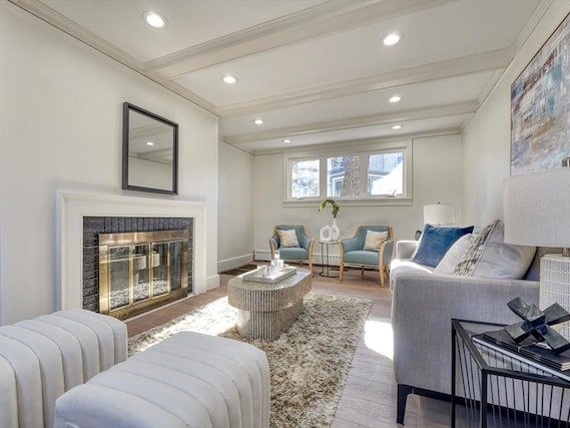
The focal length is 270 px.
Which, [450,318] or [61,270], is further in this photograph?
[61,270]

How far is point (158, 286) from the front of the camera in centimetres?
290

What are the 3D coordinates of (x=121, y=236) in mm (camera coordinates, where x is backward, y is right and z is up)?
(-2473, -1545, -208)

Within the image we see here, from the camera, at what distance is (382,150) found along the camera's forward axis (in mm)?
5057

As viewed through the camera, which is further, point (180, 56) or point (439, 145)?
point (439, 145)

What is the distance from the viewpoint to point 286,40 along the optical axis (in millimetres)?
2234

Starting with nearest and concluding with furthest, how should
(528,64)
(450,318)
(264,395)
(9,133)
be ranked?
1. (264,395)
2. (450,318)
3. (9,133)
4. (528,64)

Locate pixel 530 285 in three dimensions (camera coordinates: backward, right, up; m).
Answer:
(-1.23, 1.06, -0.31)

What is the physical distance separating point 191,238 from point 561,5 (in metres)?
3.65

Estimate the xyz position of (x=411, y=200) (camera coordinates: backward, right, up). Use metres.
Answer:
(-4.88, 2.21, 0.23)

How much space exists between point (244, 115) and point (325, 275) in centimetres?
285

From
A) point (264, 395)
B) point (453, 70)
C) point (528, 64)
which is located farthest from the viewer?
point (453, 70)

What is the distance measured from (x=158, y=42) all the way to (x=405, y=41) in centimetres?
216

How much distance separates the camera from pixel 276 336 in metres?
2.17

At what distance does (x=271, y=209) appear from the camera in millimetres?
5860

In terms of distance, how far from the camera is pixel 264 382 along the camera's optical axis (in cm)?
108

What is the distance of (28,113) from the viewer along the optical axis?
73.3 inches

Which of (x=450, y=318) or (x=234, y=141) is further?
(x=234, y=141)

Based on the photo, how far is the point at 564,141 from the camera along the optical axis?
166cm

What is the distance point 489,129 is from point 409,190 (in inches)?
70.9

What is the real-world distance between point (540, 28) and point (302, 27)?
1.71 meters

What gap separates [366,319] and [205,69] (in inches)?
117

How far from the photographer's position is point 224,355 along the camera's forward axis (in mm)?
1017
